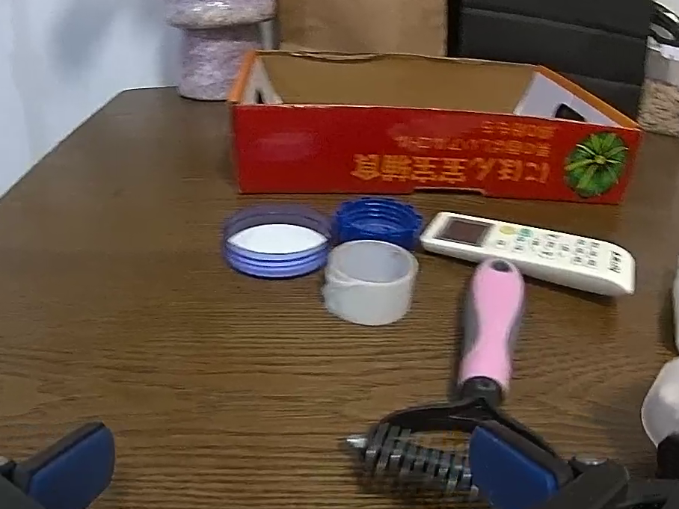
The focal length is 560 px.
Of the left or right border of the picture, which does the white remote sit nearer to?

Right

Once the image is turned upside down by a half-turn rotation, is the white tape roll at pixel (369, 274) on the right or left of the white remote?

Right

